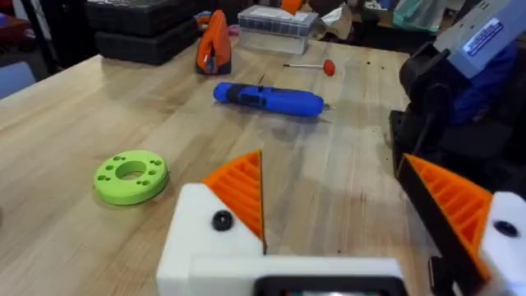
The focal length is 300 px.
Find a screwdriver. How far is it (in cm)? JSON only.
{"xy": [292, 102], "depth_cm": 52.9}
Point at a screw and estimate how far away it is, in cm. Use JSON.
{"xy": [223, 219], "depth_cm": 13.1}
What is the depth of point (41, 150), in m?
0.44
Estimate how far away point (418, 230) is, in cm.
35.9
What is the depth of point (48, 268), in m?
0.30
